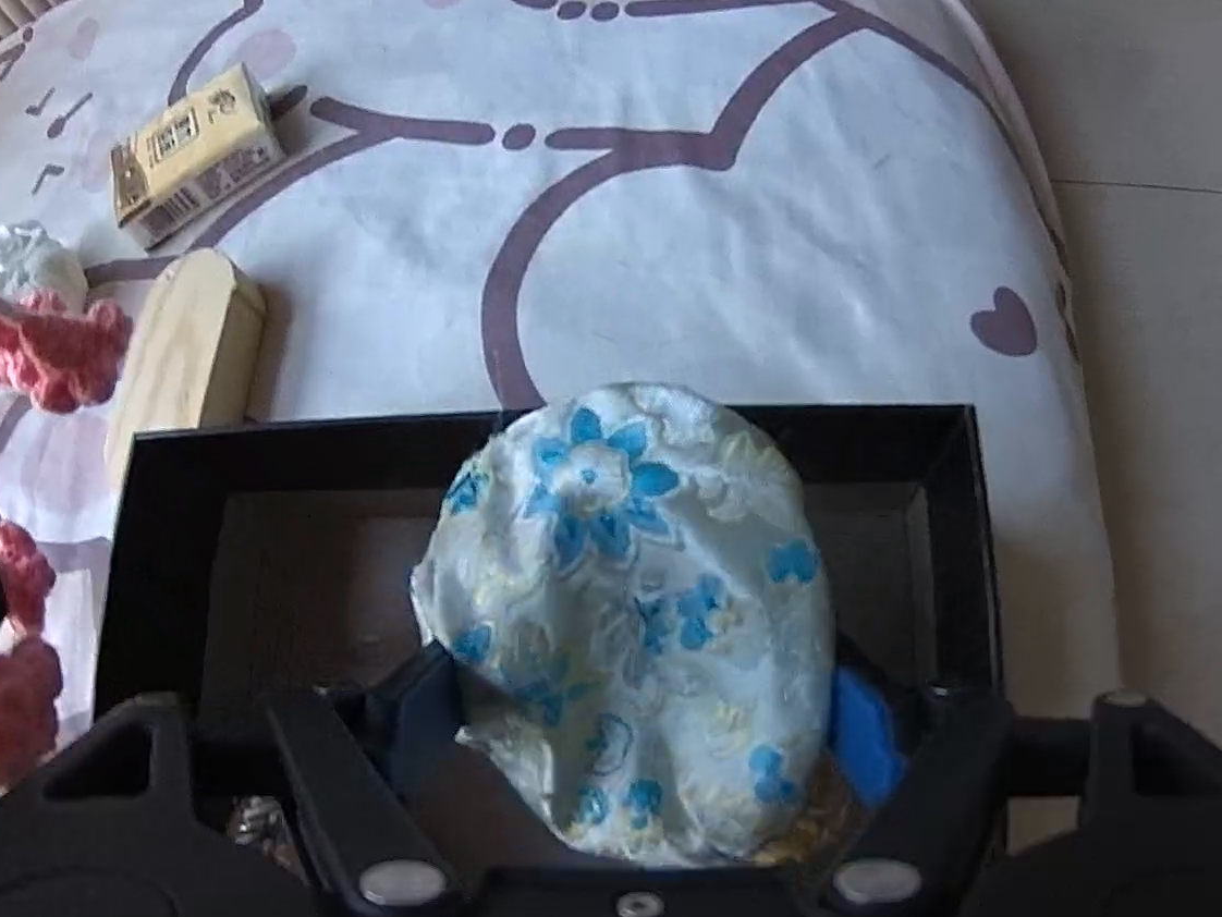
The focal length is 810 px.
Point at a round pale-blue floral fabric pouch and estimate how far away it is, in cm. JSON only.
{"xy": [620, 572], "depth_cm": 12.5}
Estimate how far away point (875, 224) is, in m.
0.252
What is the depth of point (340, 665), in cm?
21.7
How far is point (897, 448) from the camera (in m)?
0.176
